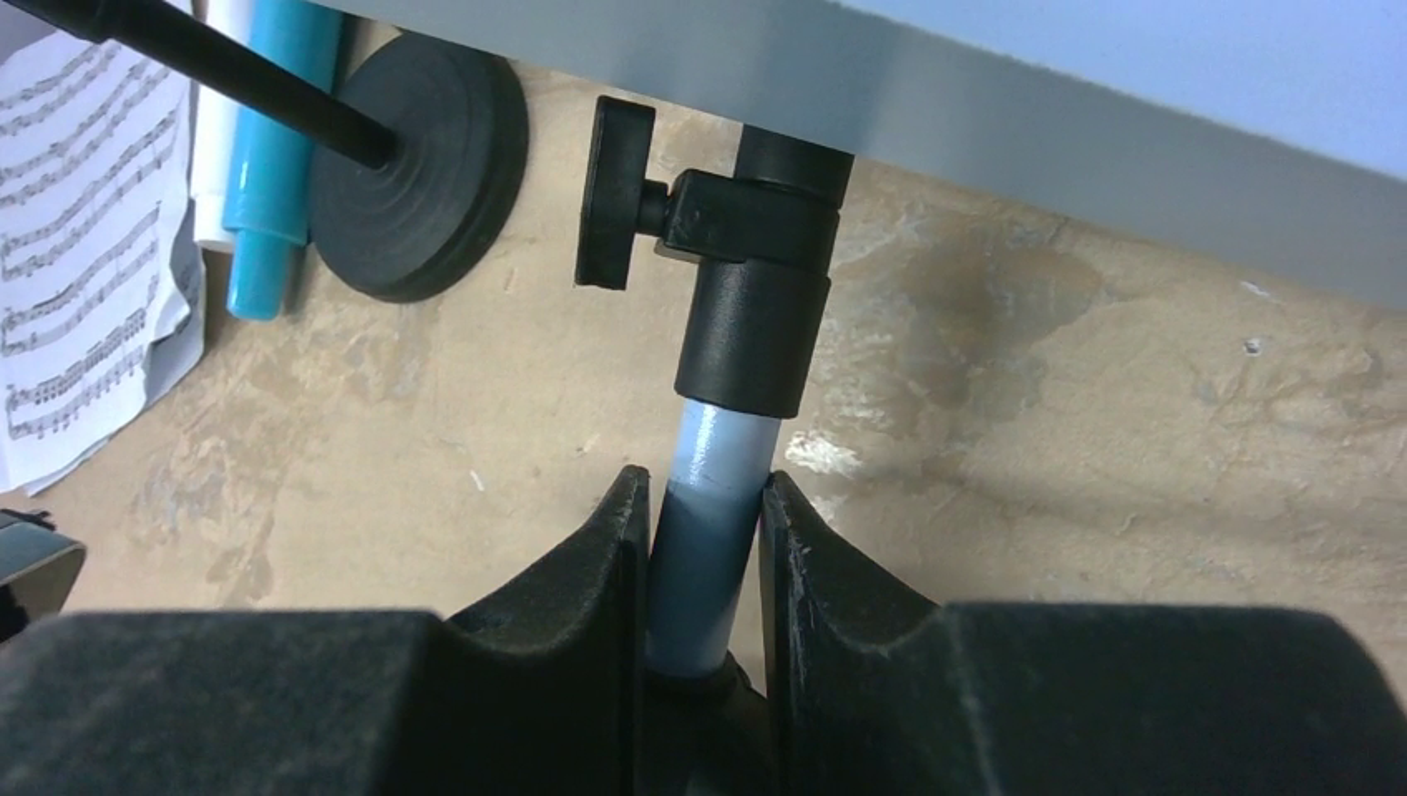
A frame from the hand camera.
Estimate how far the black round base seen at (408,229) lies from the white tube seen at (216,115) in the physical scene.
12.9 cm
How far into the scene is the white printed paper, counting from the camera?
42.4 cm
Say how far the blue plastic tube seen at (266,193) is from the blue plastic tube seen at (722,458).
27.2 cm
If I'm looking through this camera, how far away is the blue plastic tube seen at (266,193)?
29.9 cm
